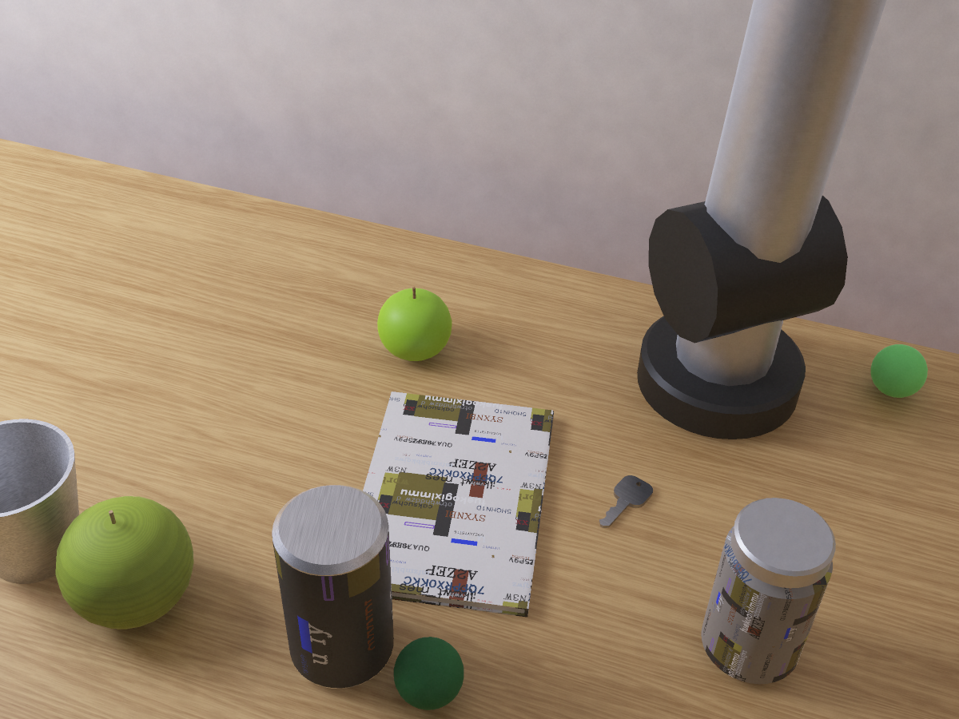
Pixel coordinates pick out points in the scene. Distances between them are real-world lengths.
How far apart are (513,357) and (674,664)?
30.7cm

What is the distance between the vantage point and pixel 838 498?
822 mm

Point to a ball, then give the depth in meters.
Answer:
(428, 673), 0.659 meters

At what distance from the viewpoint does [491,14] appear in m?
1.006

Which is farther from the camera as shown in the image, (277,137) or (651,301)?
(277,137)

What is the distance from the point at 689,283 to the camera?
2.627 feet

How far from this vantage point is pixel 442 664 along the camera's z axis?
662mm

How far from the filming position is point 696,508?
81.1 cm

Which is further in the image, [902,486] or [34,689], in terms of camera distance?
[902,486]

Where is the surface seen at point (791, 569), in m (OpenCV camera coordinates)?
(0.176, 0.118, 0.629)

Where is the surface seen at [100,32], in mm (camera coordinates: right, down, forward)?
(-396, -341, 1166)

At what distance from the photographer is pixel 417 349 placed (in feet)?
2.923

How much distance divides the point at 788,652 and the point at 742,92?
0.350 meters

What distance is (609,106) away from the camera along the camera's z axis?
3.365 ft

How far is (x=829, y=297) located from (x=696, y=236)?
0.388 feet

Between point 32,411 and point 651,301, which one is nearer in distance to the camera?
point 32,411

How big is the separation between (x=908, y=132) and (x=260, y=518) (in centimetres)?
62.1

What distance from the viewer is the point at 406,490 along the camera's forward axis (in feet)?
2.640
